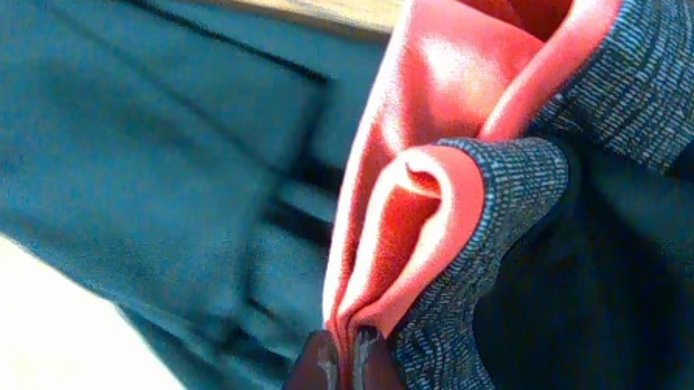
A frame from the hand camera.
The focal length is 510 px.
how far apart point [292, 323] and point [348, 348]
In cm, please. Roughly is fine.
About 12cm, straight-line.
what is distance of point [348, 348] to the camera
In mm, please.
Its depth is about 89mm.
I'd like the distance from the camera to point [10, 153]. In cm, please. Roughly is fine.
The camera is 25cm from point [10, 153].
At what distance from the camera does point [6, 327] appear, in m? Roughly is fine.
I'd estimate 0.34m.
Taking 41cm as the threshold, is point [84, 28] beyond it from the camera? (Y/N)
N
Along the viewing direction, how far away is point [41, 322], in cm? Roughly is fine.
Close to 32cm.
